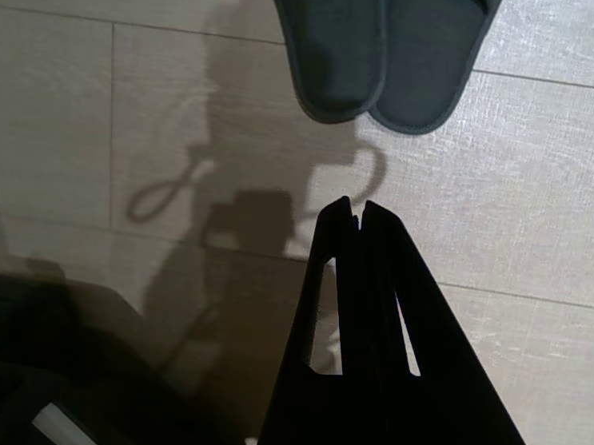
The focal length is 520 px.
what is distance of pixel (250, 344) to the camera
Answer in cm. Reply in plain English. Relative to the camera, pixel (250, 344) sits at a depth of 53.2 centimetres.
Report the depth value at pixel (90, 220). Answer in cm. Reply in plain English. The photo places pixel (90, 220) at a depth of 51.8 centimetres.
Camera-to-pixel (544, 19) range (cm)? Reply in plain English. Measured from the camera, pixel (544, 19) is 41.1 centimetres away.
Can you tell how far pixel (101, 301) is from the camera (cm)? Reply in plain English. From where the picture was taken, pixel (101, 301) is about 54.2 centimetres away.
